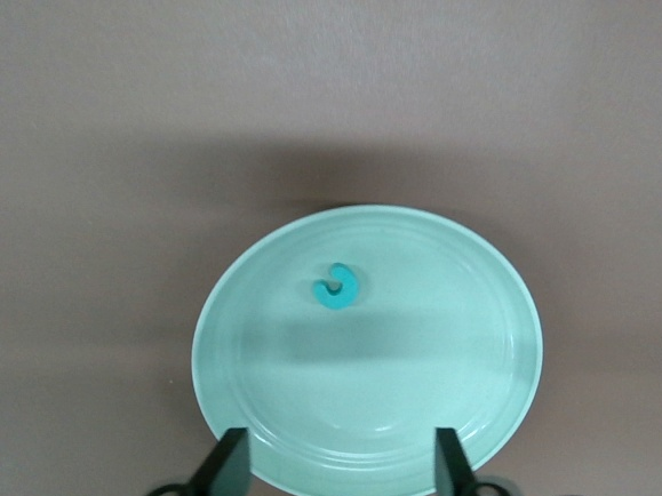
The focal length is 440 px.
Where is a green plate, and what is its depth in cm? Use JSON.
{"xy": [341, 388], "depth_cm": 27.7}
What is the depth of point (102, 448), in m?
0.288
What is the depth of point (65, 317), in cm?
25.3
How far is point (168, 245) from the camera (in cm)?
24.3
